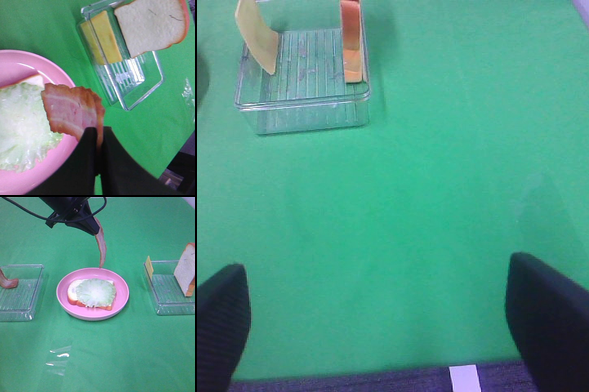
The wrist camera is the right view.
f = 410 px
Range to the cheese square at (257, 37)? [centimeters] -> ~45.7 cm
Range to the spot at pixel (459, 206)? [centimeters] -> ~38.1 cm
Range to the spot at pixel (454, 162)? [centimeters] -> ~40.7 cm
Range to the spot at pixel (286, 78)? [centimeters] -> ~47.3 cm
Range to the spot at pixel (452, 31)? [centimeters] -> ~51.6 cm
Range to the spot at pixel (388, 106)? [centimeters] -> ~44.9 cm
